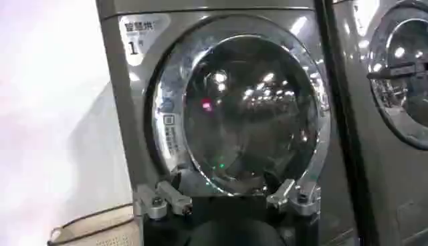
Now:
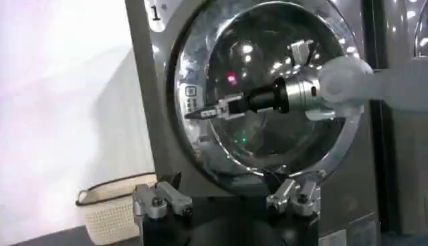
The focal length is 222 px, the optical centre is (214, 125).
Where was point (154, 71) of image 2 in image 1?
[132, 101]
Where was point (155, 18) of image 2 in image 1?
[132, 53]
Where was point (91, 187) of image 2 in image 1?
[66, 224]
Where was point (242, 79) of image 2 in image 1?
[217, 106]
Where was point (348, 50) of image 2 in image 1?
[311, 76]
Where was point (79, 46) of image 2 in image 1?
[56, 78]
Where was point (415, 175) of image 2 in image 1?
[385, 189]
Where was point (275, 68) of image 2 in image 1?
[247, 95]
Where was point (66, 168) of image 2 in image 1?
[37, 205]
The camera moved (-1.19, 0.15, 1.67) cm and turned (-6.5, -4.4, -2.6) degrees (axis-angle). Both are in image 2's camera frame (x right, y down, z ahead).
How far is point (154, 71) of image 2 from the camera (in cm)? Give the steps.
In image 1: (132, 101)
Lens distortion: small
Without the rotation = (132, 101) rotated by (6.5, 4.4, 2.6) degrees = (151, 73)
Shift in x = 151 - 154 = -3 px, too small to triangulate
Depth ≈ 49.5 cm
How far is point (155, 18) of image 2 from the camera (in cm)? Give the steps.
In image 1: (132, 53)
Lens distortion: small
Without the rotation = (132, 53) rotated by (6.5, 4.4, 2.6) degrees = (152, 23)
Shift in y = 23 - 18 = 5 px, too small to triangulate
Depth ≈ 48.9 cm
